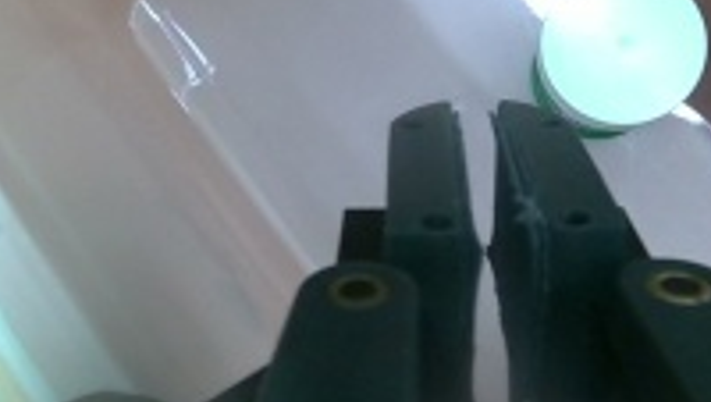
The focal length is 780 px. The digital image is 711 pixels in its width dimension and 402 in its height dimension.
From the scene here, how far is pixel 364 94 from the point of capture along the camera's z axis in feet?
0.815

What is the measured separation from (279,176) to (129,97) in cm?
5.4

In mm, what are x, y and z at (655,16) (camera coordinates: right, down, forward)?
(73, -45, 180)

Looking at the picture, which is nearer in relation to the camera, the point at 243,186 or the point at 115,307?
the point at 115,307

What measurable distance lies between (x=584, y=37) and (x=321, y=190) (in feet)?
0.337

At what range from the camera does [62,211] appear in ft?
0.488

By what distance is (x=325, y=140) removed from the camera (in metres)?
0.251

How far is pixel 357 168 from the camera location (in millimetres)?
249

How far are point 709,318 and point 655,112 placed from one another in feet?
0.413

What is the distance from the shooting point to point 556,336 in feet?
0.266

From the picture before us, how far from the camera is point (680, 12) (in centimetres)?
18.0

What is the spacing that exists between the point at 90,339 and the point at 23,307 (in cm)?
1.3

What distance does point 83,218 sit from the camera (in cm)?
15.6

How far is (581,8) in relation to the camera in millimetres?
183

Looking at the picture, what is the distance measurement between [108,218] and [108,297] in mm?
29

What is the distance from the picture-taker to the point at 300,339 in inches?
2.56

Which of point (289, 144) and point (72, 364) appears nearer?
point (72, 364)

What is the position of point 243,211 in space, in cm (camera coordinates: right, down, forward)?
(-3.6, 0.3, 25.8)

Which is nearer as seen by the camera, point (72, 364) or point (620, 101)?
point (72, 364)

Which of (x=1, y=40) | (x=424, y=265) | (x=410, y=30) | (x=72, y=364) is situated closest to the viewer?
(x=424, y=265)

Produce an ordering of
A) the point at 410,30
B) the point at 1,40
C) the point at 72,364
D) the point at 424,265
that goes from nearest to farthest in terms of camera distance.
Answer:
the point at 424,265 → the point at 72,364 → the point at 1,40 → the point at 410,30

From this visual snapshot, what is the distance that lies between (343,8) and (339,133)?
0.041 m

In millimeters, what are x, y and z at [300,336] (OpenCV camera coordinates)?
(-4, 11, 66)
